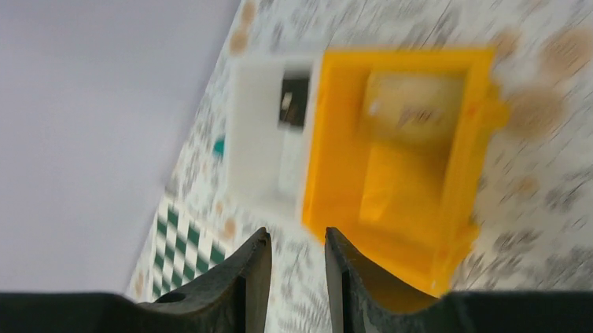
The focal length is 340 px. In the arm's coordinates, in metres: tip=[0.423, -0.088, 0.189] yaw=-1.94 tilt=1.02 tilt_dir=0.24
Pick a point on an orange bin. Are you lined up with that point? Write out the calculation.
Orange bin: at (410, 228)
Going straight down, the gripper lands at: (451, 197)
Gap right in the image ≈ -0.032 m
Gap up in the image ≈ -0.029 m
Image right, in the arm's axes = (cos(yaw), sin(yaw)) = (cos(-1.94), sin(-1.94)) = (-0.361, -0.933)
Image up, in the arm's axes = (-sin(yaw), cos(yaw)) = (0.933, -0.361)
Move = gap right · image right + gap up · image up = -0.032 · (-0.361, -0.933) + (-0.029) · (0.933, -0.361) = (-0.016, 0.040) m
New position = tip + move = (0.423, -0.088) + (-0.016, 0.040) = (0.407, -0.048) m
Length of the move = √((-0.016)² + 0.040²) = 0.043 m
Lined up (within 0.02 m)? 0.043 ≥ 0.02, so no
